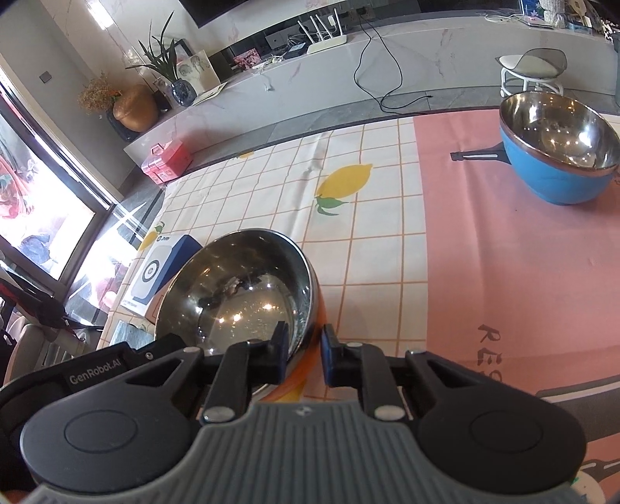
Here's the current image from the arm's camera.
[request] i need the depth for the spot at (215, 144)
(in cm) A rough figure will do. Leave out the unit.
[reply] 157
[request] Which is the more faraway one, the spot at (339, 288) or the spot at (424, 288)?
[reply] spot at (339, 288)
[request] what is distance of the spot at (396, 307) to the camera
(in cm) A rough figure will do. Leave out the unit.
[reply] 21
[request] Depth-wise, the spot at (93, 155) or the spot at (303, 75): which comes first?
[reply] spot at (303, 75)
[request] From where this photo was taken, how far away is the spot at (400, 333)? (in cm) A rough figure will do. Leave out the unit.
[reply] 20
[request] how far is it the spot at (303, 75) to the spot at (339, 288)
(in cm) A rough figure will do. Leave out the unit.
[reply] 125
